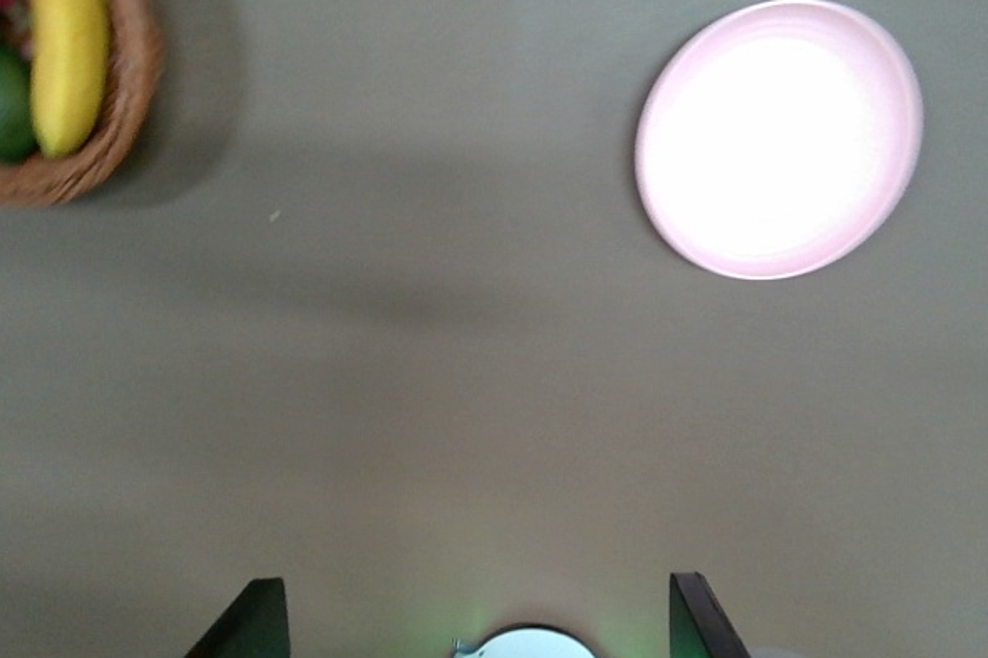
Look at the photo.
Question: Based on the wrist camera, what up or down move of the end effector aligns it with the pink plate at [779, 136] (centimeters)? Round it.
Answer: 18 cm up

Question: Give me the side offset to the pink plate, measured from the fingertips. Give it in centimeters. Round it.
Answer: 21 cm right

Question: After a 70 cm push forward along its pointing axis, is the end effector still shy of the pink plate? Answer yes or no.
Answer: no

